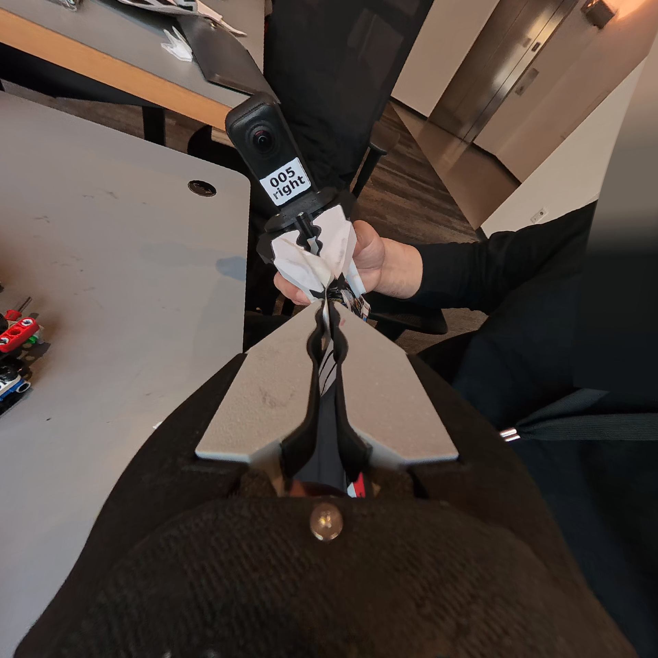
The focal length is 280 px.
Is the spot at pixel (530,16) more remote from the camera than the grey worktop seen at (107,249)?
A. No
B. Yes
B.
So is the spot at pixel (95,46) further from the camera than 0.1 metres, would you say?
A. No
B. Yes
B.
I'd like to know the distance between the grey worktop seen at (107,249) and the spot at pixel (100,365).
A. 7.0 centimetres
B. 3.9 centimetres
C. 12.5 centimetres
C.
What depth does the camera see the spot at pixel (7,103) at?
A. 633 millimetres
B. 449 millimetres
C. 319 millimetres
C.
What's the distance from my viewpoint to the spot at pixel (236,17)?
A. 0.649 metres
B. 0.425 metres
A.
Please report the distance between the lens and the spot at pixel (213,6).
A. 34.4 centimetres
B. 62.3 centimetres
B.
